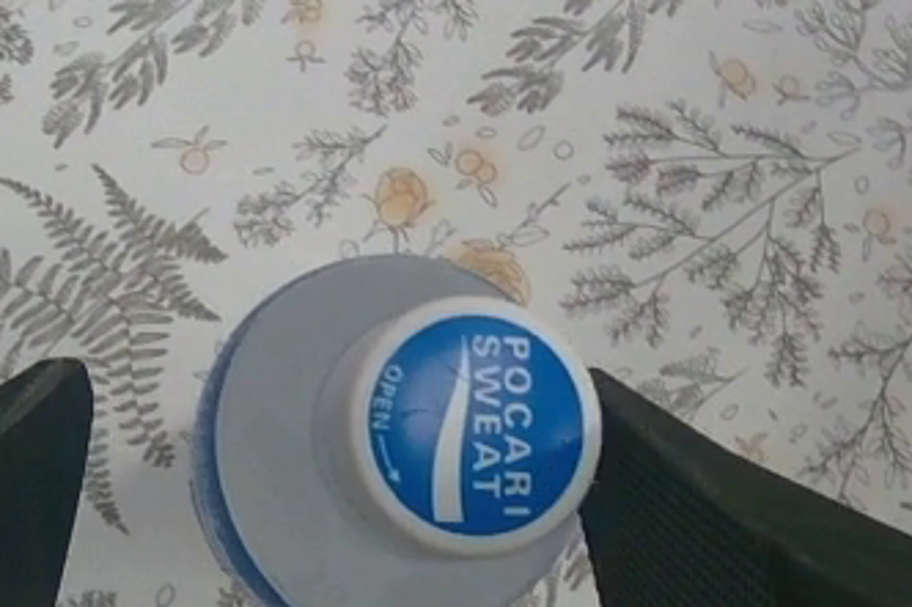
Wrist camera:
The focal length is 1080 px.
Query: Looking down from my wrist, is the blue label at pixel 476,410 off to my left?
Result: no
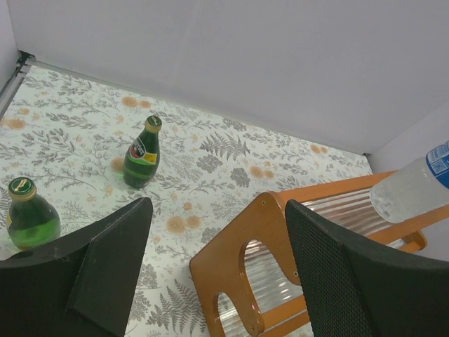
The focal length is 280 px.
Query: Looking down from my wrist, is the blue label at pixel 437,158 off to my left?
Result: no
